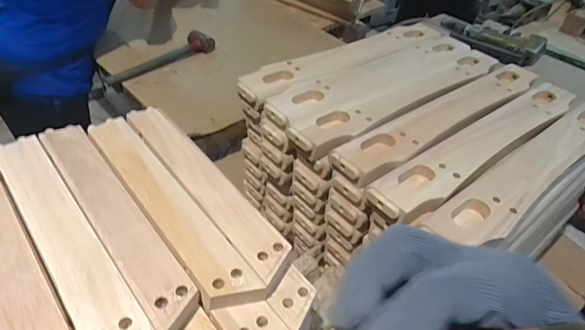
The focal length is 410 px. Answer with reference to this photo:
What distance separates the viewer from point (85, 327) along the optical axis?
0.30 metres

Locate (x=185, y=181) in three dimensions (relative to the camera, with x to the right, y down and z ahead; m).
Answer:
(-0.113, 0.017, 0.428)

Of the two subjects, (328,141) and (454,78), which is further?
(454,78)

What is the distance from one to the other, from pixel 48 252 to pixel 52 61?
0.80 metres

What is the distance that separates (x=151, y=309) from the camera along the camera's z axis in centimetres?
31.9

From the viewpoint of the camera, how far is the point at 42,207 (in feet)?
1.27

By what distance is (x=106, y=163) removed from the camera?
440 millimetres

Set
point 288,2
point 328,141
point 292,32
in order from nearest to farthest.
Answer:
point 328,141 < point 292,32 < point 288,2

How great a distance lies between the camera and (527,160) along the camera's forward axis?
572 millimetres

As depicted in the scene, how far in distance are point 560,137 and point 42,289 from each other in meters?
0.70

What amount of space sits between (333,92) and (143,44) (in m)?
0.77

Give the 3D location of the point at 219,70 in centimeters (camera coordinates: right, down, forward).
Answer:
(-20.2, -25.9, 111.8)

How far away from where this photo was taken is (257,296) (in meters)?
0.34

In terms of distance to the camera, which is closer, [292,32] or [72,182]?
[72,182]

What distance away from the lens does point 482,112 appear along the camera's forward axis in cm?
68.9

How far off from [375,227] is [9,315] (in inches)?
15.44

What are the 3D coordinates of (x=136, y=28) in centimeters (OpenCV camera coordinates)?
(-50.2, -43.8, 130.5)

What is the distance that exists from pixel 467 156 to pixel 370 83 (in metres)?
0.21

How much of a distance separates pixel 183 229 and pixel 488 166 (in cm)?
41.8

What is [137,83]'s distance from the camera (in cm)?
100.4

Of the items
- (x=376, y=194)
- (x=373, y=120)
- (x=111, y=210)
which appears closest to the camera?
(x=111, y=210)

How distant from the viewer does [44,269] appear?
336 millimetres

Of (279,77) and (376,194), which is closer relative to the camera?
(376,194)
